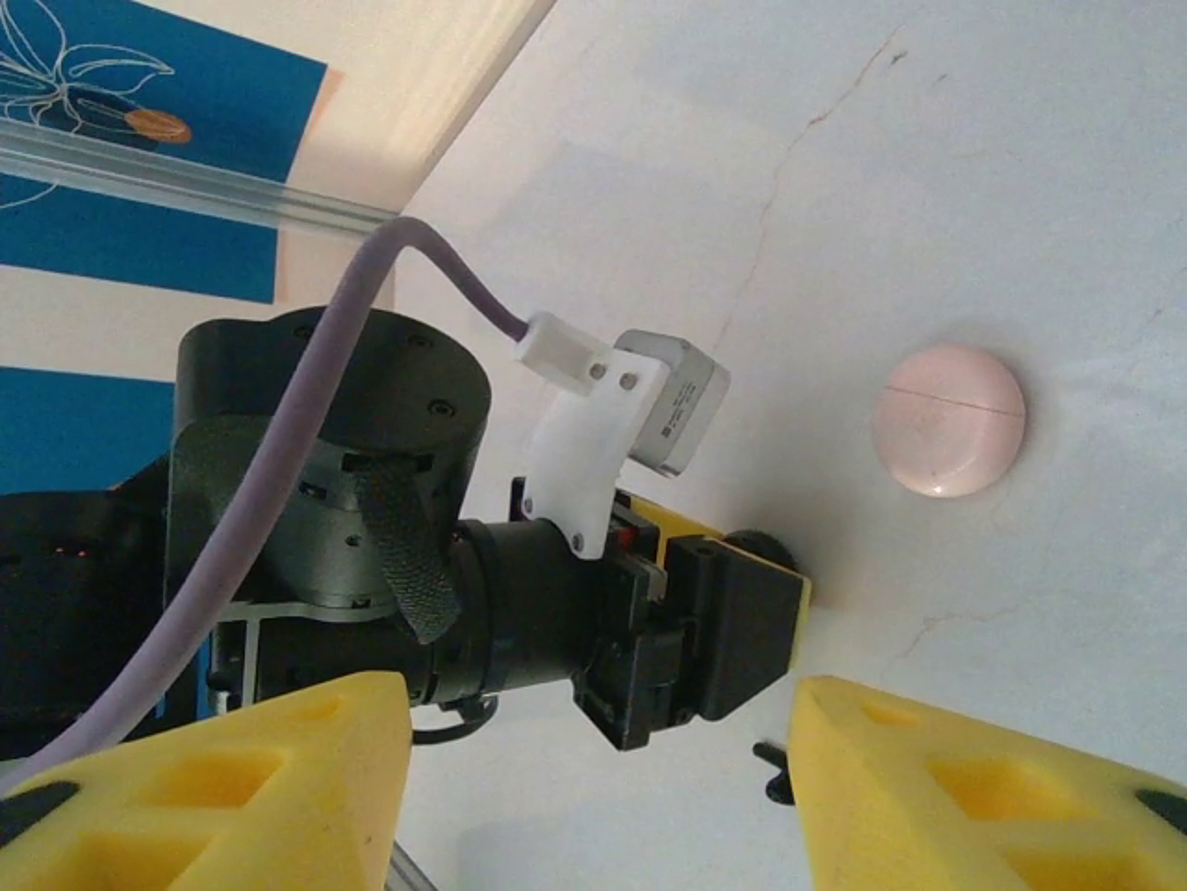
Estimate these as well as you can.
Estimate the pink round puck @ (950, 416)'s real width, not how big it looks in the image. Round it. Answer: To fit around the pink round puck @ (950, 416), the fingers should spread 5 cm.
